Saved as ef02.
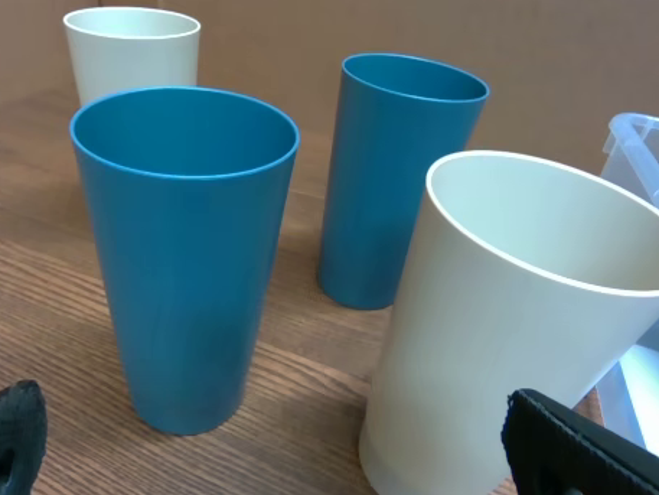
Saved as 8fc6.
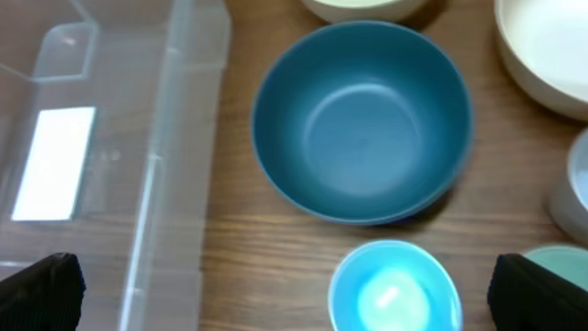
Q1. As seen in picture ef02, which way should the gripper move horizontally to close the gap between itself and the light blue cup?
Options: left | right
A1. left

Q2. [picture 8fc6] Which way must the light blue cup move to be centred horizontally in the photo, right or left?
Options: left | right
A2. left

